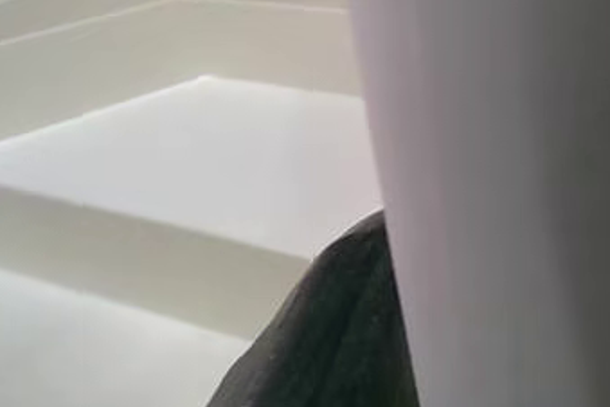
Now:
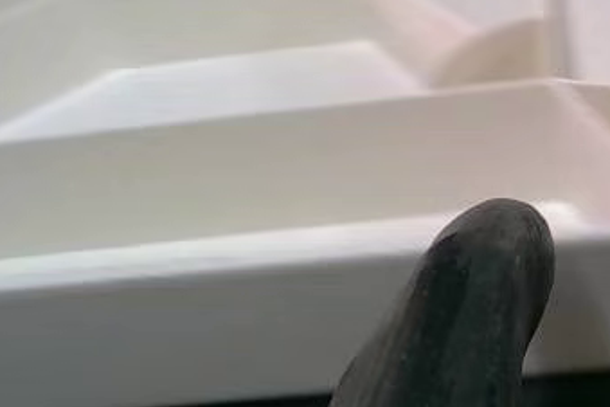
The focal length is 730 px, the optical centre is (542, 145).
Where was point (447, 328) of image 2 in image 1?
on the gripper
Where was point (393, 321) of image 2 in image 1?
on the gripper
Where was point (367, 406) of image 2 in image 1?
on the gripper
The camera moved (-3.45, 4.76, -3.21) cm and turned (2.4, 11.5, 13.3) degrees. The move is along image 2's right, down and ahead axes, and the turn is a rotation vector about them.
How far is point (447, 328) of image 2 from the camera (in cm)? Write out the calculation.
Same point in image 1: it moves with the camera, so can't triangulate
Depth ≈ 6.6 cm
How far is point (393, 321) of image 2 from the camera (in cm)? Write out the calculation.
Same point in image 1: it moves with the camera, so can't triangulate
Depth ≈ 7.1 cm
